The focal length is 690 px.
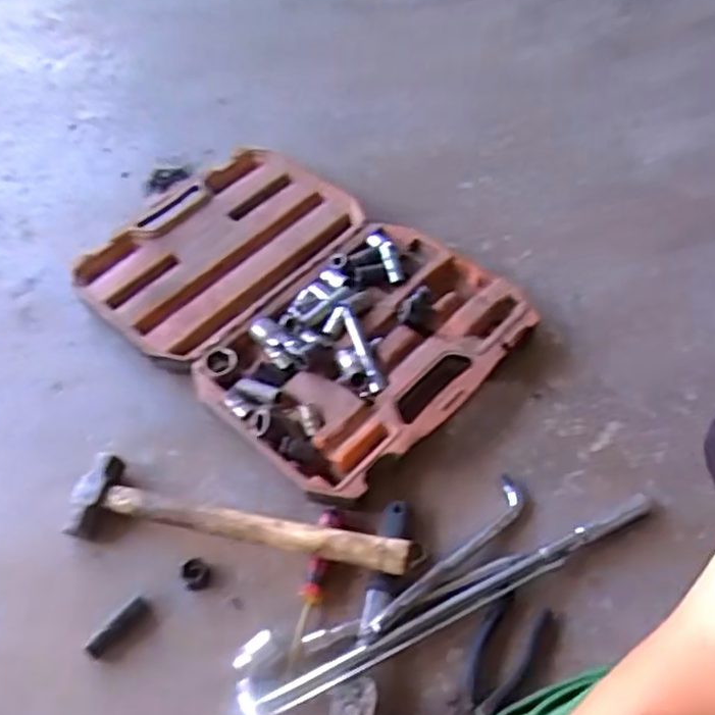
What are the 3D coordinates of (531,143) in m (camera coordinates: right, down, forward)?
(0.282, -0.348, 1.170)

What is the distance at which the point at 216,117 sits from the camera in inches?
47.98

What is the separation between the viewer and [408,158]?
1.22 m

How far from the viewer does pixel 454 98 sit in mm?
1297

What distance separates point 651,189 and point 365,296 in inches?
20.04

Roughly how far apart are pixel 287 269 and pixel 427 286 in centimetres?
19.6

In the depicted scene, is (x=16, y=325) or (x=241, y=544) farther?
(x=16, y=325)

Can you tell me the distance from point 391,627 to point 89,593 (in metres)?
0.33

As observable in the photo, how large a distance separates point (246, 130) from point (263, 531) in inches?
29.20

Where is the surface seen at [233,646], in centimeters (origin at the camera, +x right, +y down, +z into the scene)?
(-13.1, 30.4, 70.6)

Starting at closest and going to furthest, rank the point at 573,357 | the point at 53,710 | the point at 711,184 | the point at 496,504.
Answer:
1. the point at 53,710
2. the point at 496,504
3. the point at 573,357
4. the point at 711,184

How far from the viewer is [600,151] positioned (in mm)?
1156

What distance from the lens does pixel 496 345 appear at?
0.86m

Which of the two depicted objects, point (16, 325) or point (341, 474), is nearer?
point (341, 474)

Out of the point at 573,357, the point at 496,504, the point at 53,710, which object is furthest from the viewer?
the point at 573,357

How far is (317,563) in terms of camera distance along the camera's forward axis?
715mm

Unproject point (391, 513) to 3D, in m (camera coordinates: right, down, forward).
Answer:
(0.036, 0.171, 0.751)

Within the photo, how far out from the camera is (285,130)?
1.20 meters

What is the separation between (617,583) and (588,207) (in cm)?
57.5

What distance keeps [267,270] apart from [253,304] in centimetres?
7.6

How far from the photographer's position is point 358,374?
2.734 ft

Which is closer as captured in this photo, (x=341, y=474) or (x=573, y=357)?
(x=341, y=474)

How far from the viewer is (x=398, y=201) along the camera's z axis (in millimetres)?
1111
